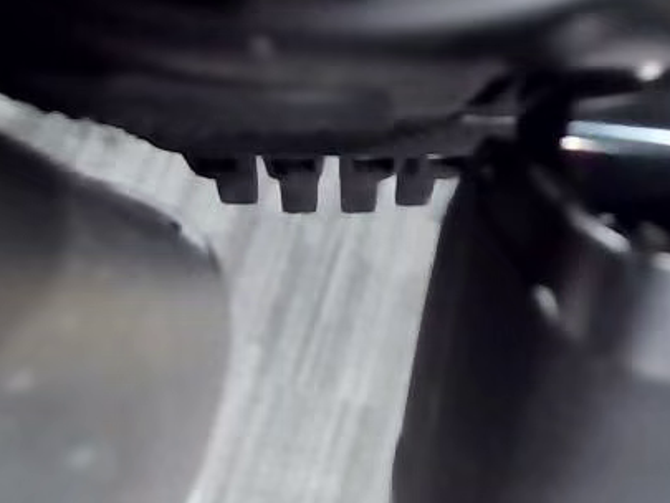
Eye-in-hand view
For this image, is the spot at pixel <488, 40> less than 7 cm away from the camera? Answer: yes
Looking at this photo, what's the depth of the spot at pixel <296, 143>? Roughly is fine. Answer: 7 cm
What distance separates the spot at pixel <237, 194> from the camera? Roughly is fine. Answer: 12 cm
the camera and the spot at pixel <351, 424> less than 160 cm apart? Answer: yes
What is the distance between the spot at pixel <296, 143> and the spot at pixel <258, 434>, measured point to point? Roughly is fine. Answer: 73 cm
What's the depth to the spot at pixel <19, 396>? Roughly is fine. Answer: 14 cm
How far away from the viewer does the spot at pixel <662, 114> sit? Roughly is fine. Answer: 5 cm
